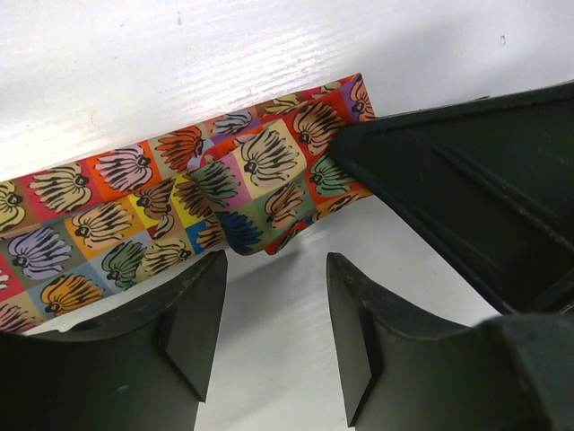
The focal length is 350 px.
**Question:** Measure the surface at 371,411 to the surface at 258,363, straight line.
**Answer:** Approximately 0.104 meters.

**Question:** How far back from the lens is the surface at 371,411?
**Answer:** About 0.074 meters.

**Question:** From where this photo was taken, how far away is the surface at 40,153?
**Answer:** Estimated at 0.126 meters.

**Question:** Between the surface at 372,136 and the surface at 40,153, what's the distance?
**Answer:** Looks like 0.118 meters.

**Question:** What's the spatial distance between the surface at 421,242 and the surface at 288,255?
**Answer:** 0.077 meters

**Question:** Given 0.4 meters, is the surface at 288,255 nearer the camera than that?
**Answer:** yep

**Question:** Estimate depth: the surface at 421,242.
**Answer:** Approximately 0.191 meters.

